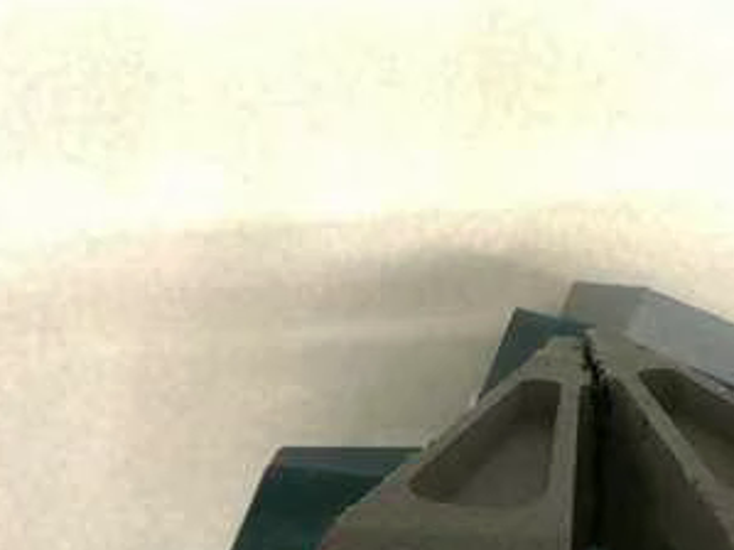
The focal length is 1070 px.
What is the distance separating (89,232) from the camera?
0.872 feet

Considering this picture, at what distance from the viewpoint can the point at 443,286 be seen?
0.867 feet

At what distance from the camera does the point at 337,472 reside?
7.08 inches

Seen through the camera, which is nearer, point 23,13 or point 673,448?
point 673,448

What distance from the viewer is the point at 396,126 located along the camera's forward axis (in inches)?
10.39

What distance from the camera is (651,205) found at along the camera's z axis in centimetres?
26.3

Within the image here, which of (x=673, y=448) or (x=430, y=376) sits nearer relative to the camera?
(x=673, y=448)

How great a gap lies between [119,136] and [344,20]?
61 millimetres

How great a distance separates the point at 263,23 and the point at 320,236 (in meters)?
0.054

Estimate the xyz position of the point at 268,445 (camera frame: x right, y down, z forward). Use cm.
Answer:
(-2.2, 4.1, 26.6)

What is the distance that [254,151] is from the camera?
0.265 meters

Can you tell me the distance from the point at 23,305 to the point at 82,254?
0.059ft

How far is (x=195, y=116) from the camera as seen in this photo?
0.265 metres

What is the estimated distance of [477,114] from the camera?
263 mm

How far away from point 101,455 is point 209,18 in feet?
0.355

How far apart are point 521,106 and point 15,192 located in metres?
0.123

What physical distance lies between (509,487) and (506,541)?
10mm

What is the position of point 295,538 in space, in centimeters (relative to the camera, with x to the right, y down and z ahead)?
(-1.1, 4.3, 18.0)

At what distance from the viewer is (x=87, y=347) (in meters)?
0.266

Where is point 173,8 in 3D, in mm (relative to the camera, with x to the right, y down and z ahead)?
(-46, -65, 265)
